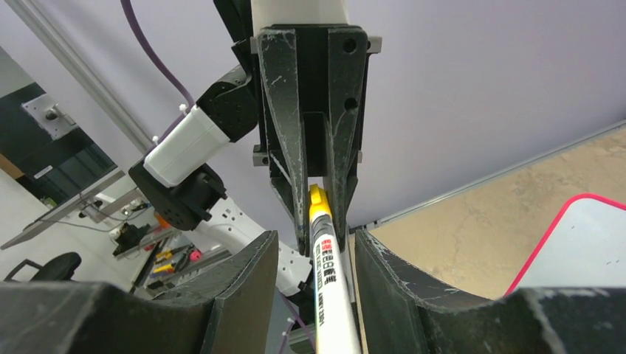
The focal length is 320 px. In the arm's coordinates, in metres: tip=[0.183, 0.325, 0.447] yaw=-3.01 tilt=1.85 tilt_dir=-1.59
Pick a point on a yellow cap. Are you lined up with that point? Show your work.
Yellow cap: at (320, 206)
Going straight down, the gripper lands at: (314, 238)
Gap right in the image ≈ 0.003 m
Gap up in the image ≈ 0.024 m
Image right, in the arm's axes = (cos(yaw), sin(yaw)) = (cos(-3.01), sin(-3.01)) = (-0.991, -0.131)
Image up, in the arm's axes = (-sin(yaw), cos(yaw)) = (0.131, -0.991)
Move = gap right × image right + gap up × image up = 0.003 × (-0.991, -0.131) + 0.024 × (0.131, -0.991) = (0.000, -0.024) m
Target = tip + move = (0.183, 0.325) + (0.000, -0.024) = (0.183, 0.301) m
Distance to move = √(0.000² + (-0.024)²) = 0.024 m
Lined up (within 0.02 m)? 0.024 ≥ 0.02, so no
